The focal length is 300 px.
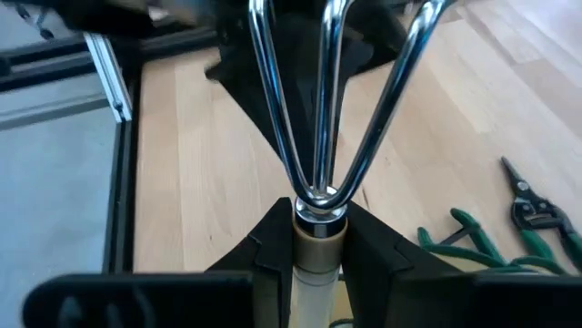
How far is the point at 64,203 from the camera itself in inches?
50.08

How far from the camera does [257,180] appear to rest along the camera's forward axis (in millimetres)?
315

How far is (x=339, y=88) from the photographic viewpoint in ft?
0.50

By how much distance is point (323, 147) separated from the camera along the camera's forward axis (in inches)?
3.04

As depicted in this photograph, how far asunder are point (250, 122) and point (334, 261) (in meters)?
0.28

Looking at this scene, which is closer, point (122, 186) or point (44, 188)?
point (122, 186)

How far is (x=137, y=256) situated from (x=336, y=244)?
0.26 m

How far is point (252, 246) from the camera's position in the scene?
0.227ft

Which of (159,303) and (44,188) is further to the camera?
(44,188)

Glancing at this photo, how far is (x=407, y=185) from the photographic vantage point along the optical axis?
0.30 m

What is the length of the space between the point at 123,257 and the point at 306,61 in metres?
0.26

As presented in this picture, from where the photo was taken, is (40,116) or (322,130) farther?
(40,116)

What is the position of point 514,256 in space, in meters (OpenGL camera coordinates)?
(0.196, -0.082, -0.255)

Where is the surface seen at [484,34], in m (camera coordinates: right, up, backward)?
(0.270, 0.177, -0.406)

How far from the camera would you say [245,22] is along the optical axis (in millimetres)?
121

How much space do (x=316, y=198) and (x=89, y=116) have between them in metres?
1.80

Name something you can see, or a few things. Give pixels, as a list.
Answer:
- wooden-handled fork [320, 100]

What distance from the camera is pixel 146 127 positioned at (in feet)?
1.21
